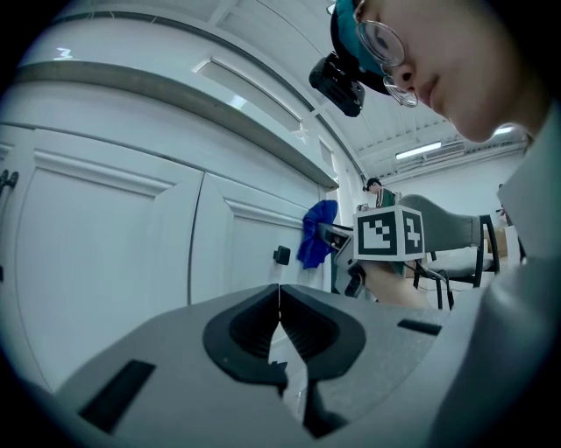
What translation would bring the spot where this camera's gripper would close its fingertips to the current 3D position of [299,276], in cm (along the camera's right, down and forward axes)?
(3.4, 6.0, 15.4)

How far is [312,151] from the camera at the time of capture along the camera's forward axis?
0.937 feet

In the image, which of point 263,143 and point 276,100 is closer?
point 263,143

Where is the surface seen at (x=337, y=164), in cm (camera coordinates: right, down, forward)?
(107.3, -108.9, 220.3)

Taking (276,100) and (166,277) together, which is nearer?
(166,277)

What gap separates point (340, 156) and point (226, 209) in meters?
2.843

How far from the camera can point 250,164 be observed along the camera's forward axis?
8.41 inches

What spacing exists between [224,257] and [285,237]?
12.2 centimetres

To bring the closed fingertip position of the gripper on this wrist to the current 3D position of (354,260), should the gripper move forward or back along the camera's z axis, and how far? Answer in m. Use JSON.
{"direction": "forward", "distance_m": 0.054}

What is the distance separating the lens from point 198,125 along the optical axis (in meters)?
0.156

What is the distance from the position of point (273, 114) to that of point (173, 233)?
5.122 ft

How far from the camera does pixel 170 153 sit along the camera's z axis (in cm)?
13.0

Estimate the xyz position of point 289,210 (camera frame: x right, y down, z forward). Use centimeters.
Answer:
(2.0, -2.5, 26.1)

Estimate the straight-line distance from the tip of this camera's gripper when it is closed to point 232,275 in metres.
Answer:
0.098

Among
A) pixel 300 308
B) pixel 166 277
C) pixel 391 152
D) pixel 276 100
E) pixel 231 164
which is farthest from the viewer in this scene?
pixel 391 152

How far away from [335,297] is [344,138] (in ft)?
9.928

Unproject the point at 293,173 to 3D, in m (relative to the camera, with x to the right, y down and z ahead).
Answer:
(0.031, -0.114, 0.292)

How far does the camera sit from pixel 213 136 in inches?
6.79

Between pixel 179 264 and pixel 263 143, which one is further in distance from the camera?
pixel 263 143

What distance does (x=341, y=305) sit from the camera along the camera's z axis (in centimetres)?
6.8

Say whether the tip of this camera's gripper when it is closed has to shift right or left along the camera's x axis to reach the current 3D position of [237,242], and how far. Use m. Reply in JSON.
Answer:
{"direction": "left", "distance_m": 0.069}

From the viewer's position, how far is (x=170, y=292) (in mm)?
114

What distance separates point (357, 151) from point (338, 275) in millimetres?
3491

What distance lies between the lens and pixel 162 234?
0.393ft

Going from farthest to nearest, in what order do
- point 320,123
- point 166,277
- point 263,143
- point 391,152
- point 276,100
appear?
point 391,152 → point 320,123 → point 276,100 → point 263,143 → point 166,277

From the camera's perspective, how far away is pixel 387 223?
12.8cm

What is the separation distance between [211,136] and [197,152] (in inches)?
1.62
